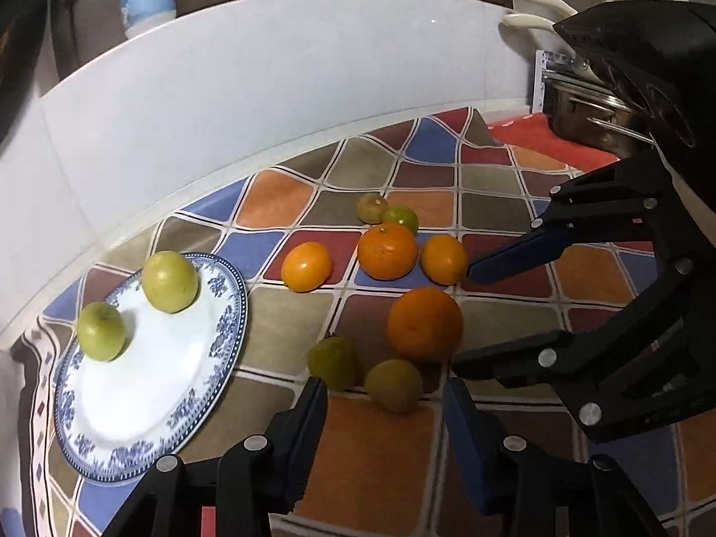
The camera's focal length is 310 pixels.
- breadth of the small brownish-green fruit: 2.8 cm
- distance from camera to the small brownish-green fruit: 14.5 cm
